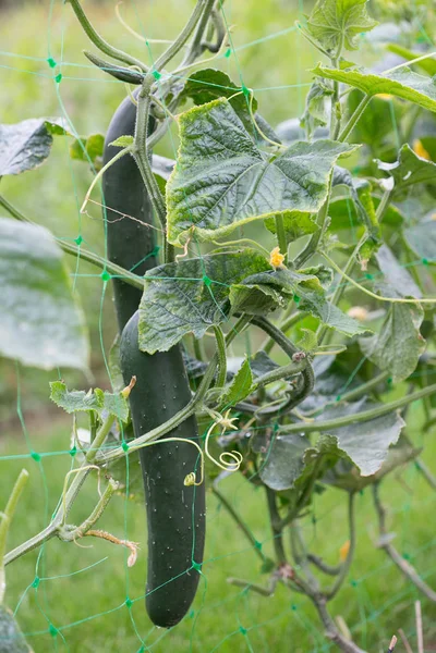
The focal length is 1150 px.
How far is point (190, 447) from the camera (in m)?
0.976
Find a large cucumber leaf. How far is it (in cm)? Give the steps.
Pixel: (239, 175)
Edge pixels: (167, 184), (354, 147)
Apparent size = √((354 − 167)² + (184 − 147)²) = 191 px
True size ≈ 14.5 cm
Distance from the camera = focal length × true size / apparent size = 1150 × 14.5 / 191 = 87.3 cm
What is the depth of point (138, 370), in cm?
94.6
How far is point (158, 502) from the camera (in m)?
0.973
